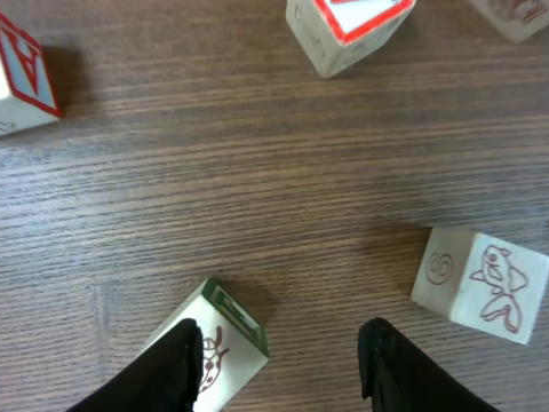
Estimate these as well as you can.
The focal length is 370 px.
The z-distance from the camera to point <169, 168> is 143 mm.
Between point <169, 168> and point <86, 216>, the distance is 36 mm.
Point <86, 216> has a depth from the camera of 142 mm.
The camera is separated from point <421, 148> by 147 mm.
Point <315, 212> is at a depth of 145 mm.
